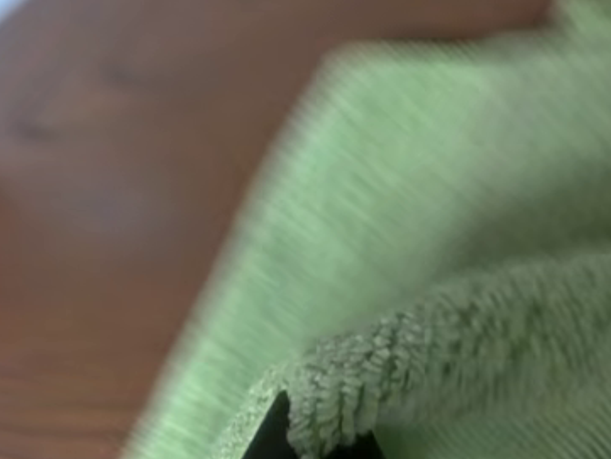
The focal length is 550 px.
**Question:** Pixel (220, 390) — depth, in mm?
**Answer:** The distance from the camera to pixel (220, 390) is 198mm.

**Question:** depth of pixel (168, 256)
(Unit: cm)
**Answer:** Pixel (168, 256) has a depth from the camera of 23.3cm.

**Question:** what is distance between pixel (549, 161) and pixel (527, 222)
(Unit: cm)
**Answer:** A string stretched from pixel (549, 161) to pixel (527, 222) would measure 1.7cm.

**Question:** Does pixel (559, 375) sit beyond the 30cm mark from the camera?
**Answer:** no

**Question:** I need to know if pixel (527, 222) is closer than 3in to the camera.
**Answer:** no

